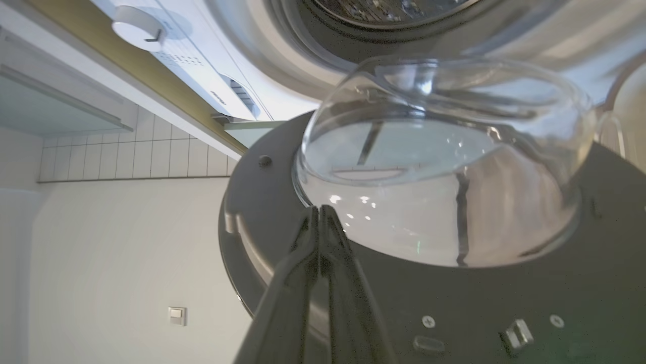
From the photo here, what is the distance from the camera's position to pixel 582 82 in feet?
1.195

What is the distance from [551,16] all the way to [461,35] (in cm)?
11.6

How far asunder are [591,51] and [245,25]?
46.0 cm

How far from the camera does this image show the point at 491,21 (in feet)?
1.105

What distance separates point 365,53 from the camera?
0.377 meters

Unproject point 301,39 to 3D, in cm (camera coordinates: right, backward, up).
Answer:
(-2.7, -32.8, 18.9)

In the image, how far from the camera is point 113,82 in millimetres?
390

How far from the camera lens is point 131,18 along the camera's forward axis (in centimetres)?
28.2

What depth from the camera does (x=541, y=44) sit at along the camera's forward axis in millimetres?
318

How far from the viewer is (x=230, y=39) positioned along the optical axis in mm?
328

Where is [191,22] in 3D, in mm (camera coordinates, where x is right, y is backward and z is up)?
(-163, -303, 199)

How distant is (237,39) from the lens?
1.076 feet

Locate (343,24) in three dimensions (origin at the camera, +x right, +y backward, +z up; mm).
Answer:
(34, -362, 232)

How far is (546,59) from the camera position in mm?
340
